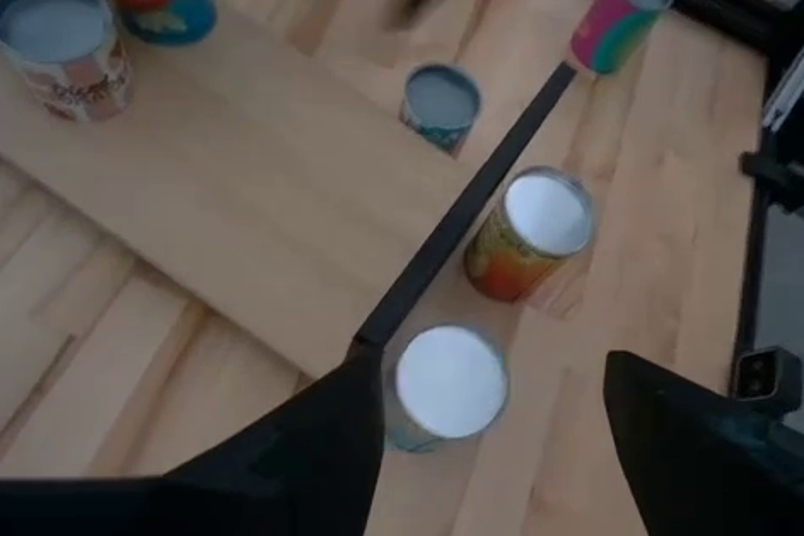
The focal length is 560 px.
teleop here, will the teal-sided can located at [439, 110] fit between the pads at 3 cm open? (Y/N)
N
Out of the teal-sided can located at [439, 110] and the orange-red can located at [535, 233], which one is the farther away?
The teal-sided can is more distant.
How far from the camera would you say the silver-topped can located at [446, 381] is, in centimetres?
Roughly 31.8 cm from the viewpoint.
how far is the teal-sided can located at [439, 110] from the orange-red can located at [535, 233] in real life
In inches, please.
Roughly 5.6 in.
